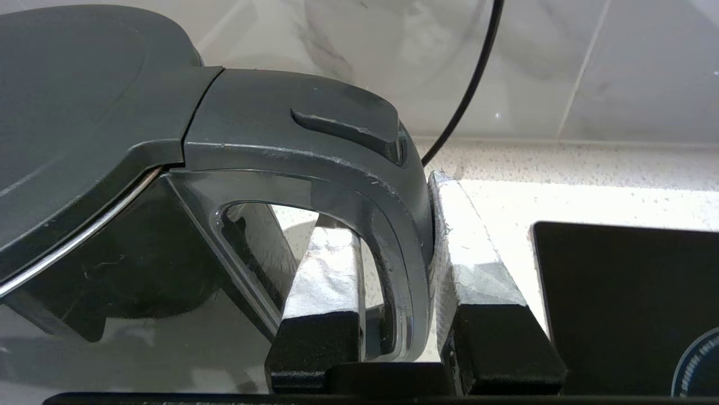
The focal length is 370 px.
(1) Is the loop handle near <394, 225> nearer to the camera than pixel <536, 259>, or the other way round?
Options: the loop handle near <394, 225> | pixel <536, 259>
Solution: the loop handle near <394, 225>
(2) How much farther away does pixel <314, 67> sit than pixel <558, 314>?
Options: 55 millimetres | 6 millimetres | 26 millimetres | 12 millimetres
Solution: 55 millimetres
(3) Of pixel <544, 165> and pixel <578, 324>, which one is farther from the camera?
Options: pixel <544, 165> | pixel <578, 324>
Solution: pixel <544, 165>
(4) Tell me how far it is between pixel <314, 67> and pixel <379, 19>.
Options: 35 millimetres | 17 millimetres | 74 millimetres
Solution: 74 millimetres
(5) Check whether the distance from the camera to pixel <379, 19> is below 200 millimetres.
Options: Yes | No
Solution: No
(6) Need depth of pixel <663, 234> from the camera.
Options: 316 millimetres | 594 millimetres | 1117 millimetres
Solution: 316 millimetres
(7) How much distance lies between the loop handle near <394, 225> and pixel <544, 165>, point to point?
Options: 326 millimetres | 36 millimetres | 75 millimetres | 156 millimetres
Solution: 326 millimetres
(8) distance from pixel <558, 314> to pixel <578, 324>, in mm? Roughly is fine.
Solution: 15 millimetres
